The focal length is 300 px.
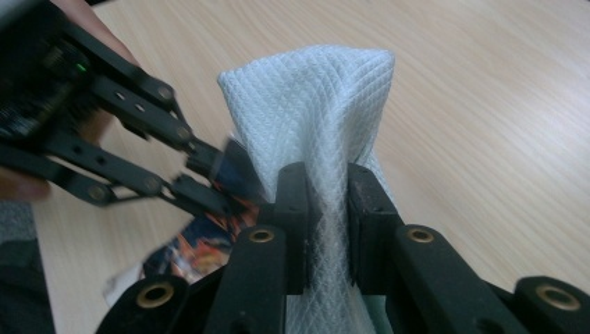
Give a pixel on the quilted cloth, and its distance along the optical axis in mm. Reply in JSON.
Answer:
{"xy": [313, 105], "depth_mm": 100}

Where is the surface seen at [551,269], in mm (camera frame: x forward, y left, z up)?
(204, -175, -70)

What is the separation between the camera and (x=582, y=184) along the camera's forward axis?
23.5cm

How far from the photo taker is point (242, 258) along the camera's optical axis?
0.062 metres

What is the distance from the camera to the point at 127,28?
343 millimetres

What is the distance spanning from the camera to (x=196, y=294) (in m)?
0.061

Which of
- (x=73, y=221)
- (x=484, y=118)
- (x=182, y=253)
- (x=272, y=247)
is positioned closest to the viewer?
(x=272, y=247)

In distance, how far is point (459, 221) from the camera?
0.223 m

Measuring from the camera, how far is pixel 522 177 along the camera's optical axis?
0.783 feet

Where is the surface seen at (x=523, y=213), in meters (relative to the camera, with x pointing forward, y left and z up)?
(0.224, -0.172, -0.035)

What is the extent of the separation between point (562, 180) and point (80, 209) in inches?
15.05

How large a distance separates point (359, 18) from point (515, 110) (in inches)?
7.27

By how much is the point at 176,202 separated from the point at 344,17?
28.7 cm

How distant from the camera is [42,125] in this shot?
128 millimetres

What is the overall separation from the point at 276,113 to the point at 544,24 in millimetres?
378

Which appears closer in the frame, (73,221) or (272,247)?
(272,247)

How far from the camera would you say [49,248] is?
22.3cm

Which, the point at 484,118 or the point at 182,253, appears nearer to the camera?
the point at 182,253
